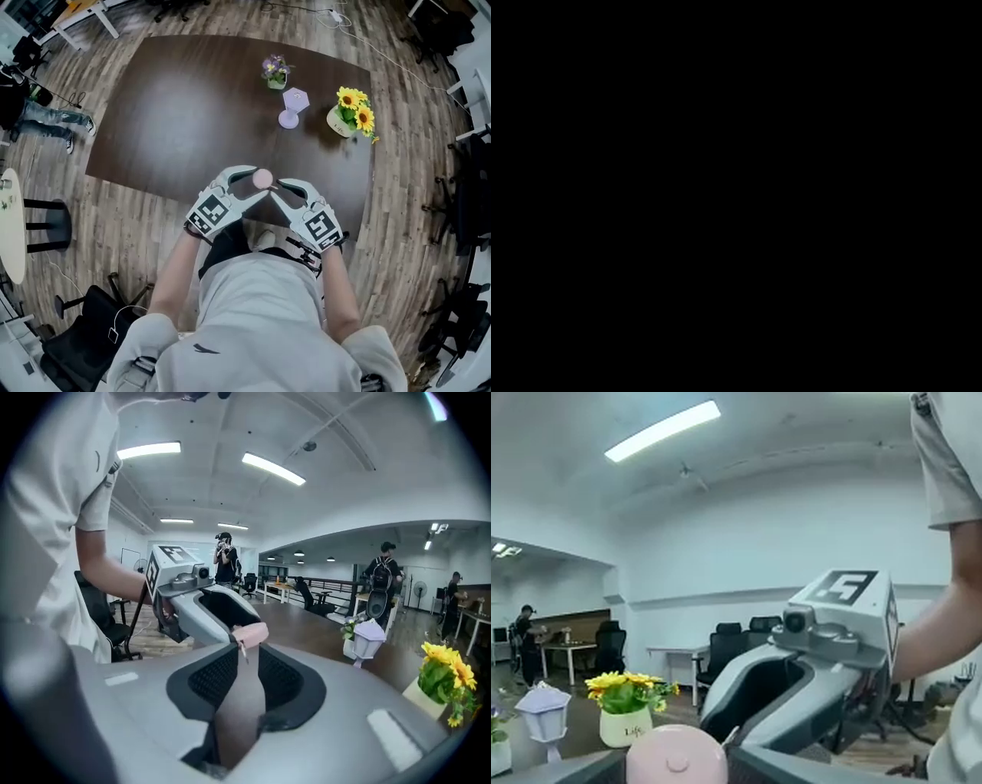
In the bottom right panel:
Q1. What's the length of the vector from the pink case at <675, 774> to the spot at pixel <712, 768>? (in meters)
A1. Close to 0.017 m.

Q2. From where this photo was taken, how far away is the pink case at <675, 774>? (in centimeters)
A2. Depth: 6.7 cm.

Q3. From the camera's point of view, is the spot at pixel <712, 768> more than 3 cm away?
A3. yes

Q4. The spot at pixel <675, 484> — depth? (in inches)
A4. I'd estimate 115.3 in.

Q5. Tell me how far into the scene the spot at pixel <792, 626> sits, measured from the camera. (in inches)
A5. Roughly 7.7 in from the viewpoint.

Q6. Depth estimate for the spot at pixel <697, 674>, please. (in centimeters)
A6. It's roughly 226.0 cm from the lens.

